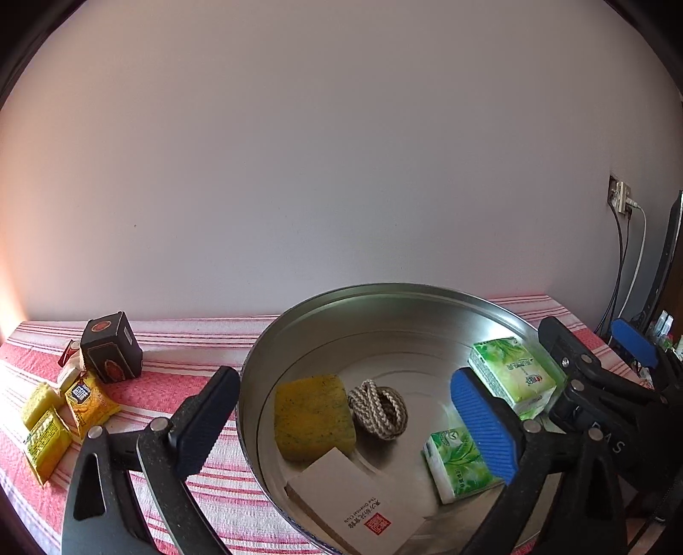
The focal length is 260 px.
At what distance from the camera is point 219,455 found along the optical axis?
0.515 ft

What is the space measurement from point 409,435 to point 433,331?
130 mm

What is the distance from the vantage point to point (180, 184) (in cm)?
24.4

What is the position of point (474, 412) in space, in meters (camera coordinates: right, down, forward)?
(0.049, 0.045, 0.083)

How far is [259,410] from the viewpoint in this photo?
6.80 inches

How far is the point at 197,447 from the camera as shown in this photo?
0.064 meters

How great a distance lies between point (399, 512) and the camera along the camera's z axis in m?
0.105

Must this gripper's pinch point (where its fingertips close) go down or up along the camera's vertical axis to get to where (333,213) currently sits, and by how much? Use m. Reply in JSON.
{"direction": "up", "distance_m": 0.127}

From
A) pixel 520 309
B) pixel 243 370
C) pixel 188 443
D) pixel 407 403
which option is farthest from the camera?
pixel 520 309

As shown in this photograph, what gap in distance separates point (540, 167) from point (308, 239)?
382mm

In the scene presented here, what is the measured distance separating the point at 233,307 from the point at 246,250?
3.26 inches

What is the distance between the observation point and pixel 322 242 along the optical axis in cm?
30.8

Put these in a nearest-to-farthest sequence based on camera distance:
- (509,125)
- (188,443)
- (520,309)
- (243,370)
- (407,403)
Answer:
(188,443)
(243,370)
(407,403)
(509,125)
(520,309)

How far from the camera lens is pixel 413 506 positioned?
0.128 m

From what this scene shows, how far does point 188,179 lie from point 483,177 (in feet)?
1.229

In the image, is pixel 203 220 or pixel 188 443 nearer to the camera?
pixel 188 443

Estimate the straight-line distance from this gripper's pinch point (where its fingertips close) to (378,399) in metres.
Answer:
0.062

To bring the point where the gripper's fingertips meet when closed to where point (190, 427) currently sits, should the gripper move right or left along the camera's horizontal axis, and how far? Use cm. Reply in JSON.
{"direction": "left", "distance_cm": 4.7}

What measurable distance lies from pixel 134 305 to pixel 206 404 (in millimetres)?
347

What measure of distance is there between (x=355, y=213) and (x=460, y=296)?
15.2 cm

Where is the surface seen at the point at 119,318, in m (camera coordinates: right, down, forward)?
(-0.237, 0.027, 0.200)

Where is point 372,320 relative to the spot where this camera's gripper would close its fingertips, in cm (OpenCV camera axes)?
(3.0, -0.6, 14.8)

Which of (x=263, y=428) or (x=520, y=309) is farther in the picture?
(x=520, y=309)

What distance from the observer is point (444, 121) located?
254 mm

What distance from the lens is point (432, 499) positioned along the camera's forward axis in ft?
0.432

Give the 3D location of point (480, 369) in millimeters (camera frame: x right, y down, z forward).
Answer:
(114, 64, 191)
